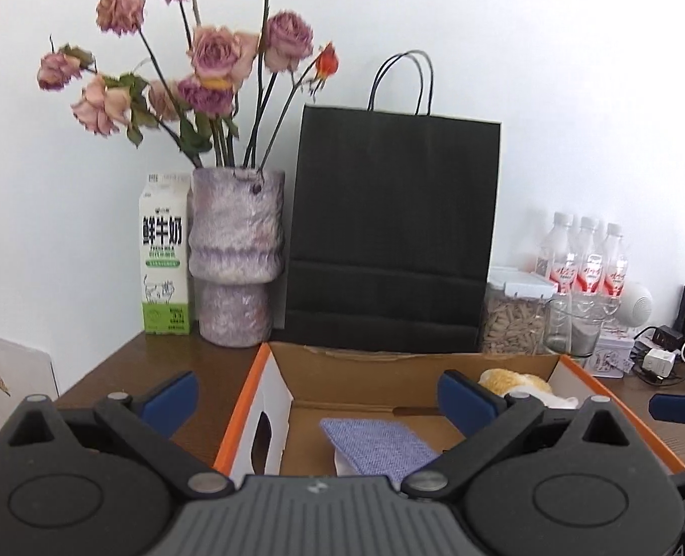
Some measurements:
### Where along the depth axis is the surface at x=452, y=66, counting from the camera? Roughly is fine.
50 cm.

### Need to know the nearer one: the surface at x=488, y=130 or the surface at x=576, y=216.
The surface at x=488, y=130.

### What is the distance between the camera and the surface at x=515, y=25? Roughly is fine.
48 cm.

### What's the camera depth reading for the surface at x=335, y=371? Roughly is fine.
37 cm.

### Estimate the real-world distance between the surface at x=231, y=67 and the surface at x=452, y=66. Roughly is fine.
35 cm.

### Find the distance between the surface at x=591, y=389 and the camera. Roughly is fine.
31 cm.

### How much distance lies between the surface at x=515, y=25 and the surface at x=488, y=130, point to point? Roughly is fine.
28 cm.

